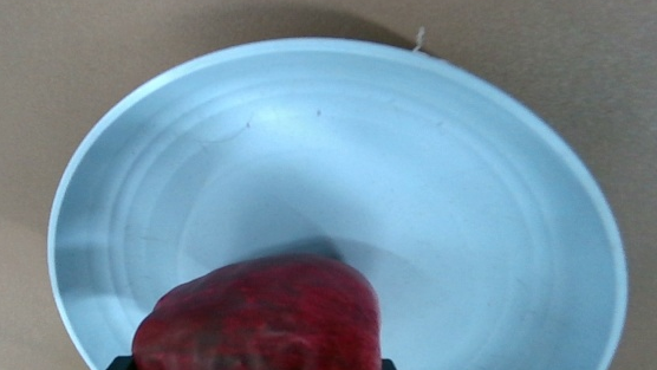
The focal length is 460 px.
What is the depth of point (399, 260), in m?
0.17
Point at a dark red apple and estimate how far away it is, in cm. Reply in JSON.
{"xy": [259, 354], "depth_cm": 11.8}
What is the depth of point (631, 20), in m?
0.13
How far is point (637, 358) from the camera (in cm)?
18.4
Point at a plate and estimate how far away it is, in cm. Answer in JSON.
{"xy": [371, 155], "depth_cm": 15.0}
